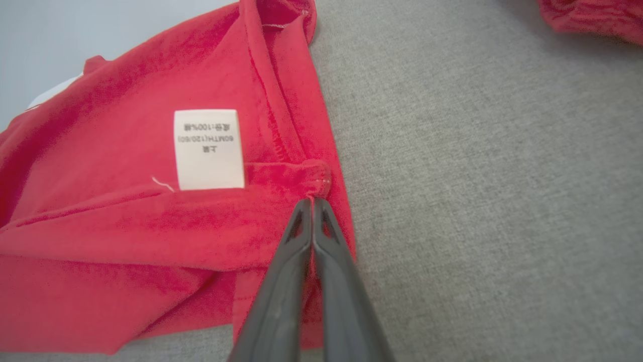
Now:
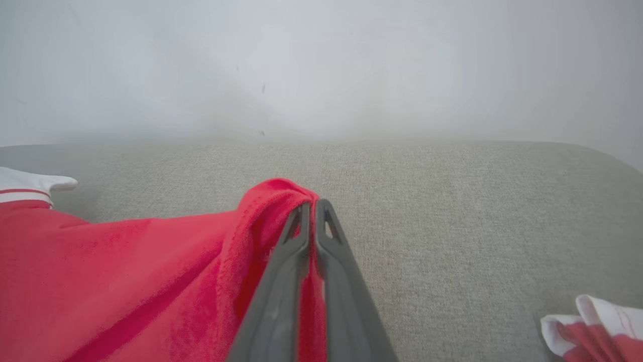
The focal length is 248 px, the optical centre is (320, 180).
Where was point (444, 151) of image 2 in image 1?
out of view
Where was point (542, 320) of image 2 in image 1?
out of view
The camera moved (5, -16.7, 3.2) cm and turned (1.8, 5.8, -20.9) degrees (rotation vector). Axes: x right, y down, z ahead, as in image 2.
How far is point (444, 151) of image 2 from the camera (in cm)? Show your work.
Same point in image 1: out of view, so can't triangulate
Depth by eye ≈ 23.0 cm
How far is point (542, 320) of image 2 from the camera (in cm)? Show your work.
Same point in image 1: out of view, so can't triangulate
Depth by eye ≈ 13.6 cm
